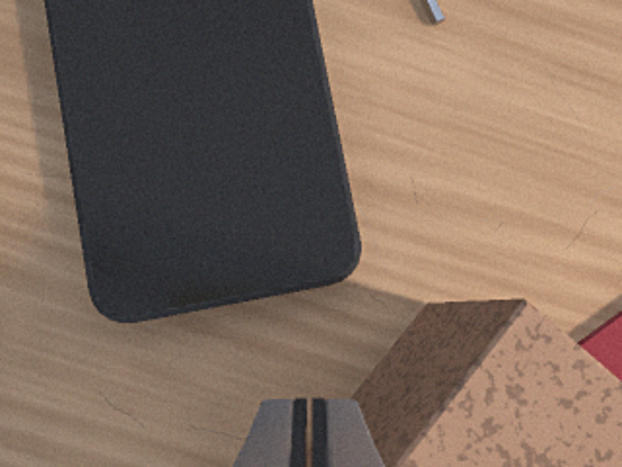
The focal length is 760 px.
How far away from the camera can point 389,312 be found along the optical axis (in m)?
0.212

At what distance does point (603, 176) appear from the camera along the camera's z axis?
0.222 meters

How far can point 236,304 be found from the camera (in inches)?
8.20

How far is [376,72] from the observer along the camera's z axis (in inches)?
8.61

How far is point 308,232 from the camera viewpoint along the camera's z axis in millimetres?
204

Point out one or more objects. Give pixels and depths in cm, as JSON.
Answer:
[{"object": "phone", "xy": [189, 76], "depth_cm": 20.5}]

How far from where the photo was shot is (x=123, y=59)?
0.204 metres

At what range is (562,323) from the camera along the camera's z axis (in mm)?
217

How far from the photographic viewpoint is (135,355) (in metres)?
0.204
